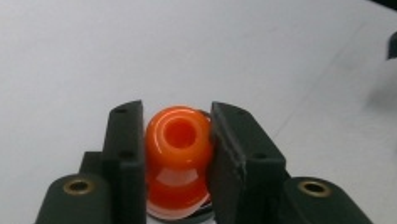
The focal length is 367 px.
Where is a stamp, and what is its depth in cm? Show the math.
Location: (179, 162)
Endpoints: (179, 107), (179, 217)
Span in pixels = 217 − 107 = 110 px
Actual span ≈ 3.3 cm
Depth = focal length × actual span / span in pixels = 367 × 3.3 / 110 = 11.0 cm
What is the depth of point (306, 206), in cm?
7.0
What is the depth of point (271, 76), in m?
0.338
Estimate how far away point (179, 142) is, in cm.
10.6
